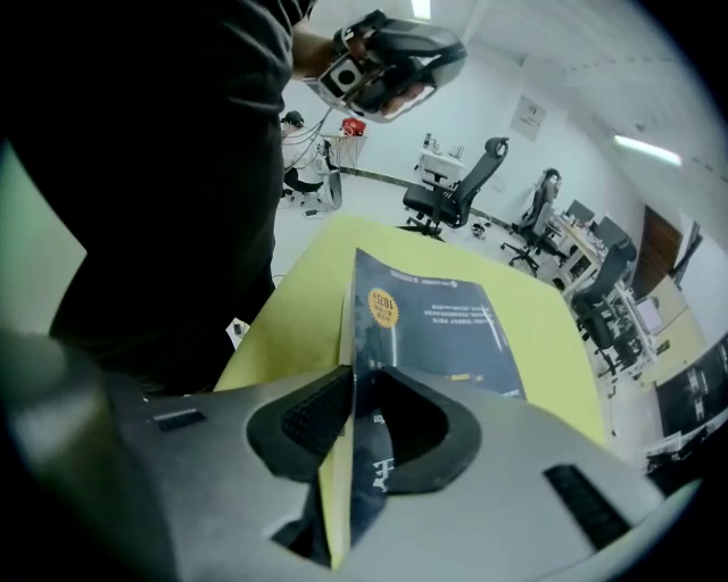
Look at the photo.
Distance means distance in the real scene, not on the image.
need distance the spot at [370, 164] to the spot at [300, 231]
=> The distance is about 223.0 centimetres.
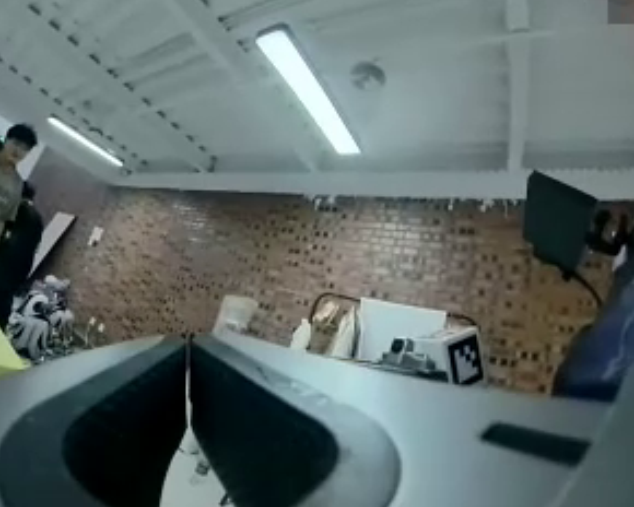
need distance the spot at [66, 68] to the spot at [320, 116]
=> The distance is about 285.8 centimetres.
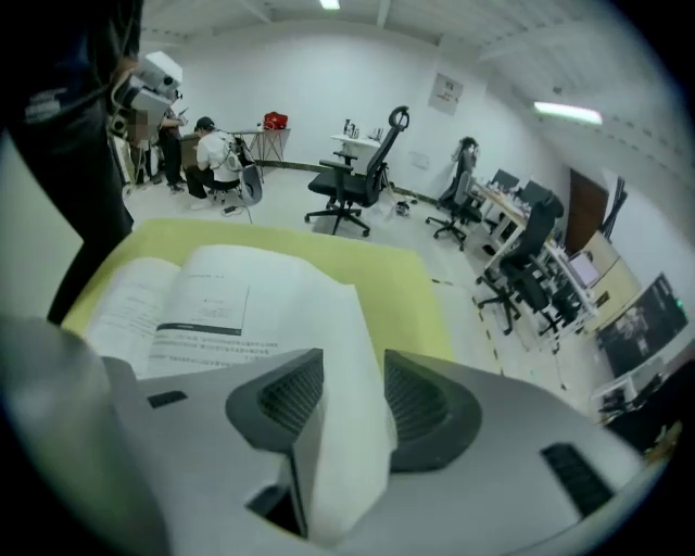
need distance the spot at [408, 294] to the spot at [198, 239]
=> The distance is about 38.1 centimetres.
